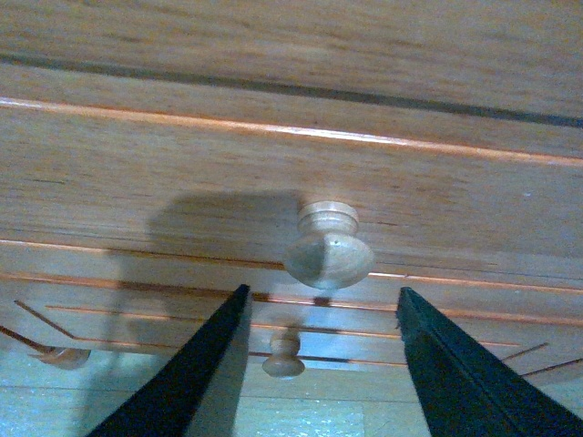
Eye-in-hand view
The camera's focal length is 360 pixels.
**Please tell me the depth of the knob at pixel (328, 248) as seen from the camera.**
90 mm.

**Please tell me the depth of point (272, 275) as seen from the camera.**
140 mm.

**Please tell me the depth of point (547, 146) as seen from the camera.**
79 mm.

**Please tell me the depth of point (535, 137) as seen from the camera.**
76 mm.

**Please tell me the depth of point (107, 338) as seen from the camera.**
237 mm.

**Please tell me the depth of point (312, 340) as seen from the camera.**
215 mm.

